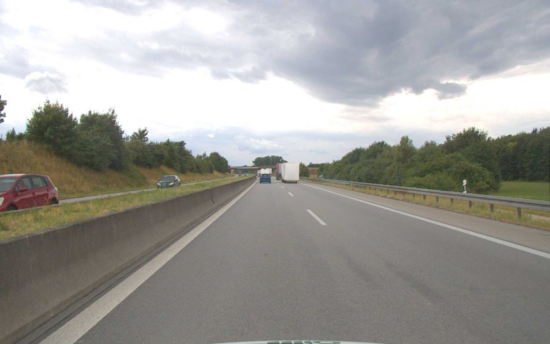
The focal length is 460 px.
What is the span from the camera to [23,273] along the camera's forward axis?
4603 millimetres

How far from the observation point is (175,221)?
38.2 feet

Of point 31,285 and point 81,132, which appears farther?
point 81,132

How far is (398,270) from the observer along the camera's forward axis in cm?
728

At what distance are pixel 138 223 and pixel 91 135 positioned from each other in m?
56.5

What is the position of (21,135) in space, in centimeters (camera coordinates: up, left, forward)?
(389, 3146, 5634)

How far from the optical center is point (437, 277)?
6.87 metres

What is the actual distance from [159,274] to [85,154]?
5460 cm

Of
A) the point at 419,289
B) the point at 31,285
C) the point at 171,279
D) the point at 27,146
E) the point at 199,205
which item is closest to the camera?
the point at 31,285

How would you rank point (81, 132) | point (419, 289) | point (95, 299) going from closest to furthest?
point (95, 299) < point (419, 289) < point (81, 132)

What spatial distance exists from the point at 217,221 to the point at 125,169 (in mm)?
58459

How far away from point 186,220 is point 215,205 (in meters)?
6.60

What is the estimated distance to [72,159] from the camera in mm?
54027

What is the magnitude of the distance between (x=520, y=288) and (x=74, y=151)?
191 feet

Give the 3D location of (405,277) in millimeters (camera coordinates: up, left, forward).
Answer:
(-1527, -1879, 6884)

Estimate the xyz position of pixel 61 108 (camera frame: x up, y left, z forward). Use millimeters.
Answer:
(6667, 25020, 53085)

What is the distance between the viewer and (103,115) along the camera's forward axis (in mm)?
64789

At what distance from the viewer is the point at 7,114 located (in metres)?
47.3

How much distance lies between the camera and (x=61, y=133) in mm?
51574

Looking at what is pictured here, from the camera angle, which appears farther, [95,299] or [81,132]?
[81,132]

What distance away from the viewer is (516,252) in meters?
9.05

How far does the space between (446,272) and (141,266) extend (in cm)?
481
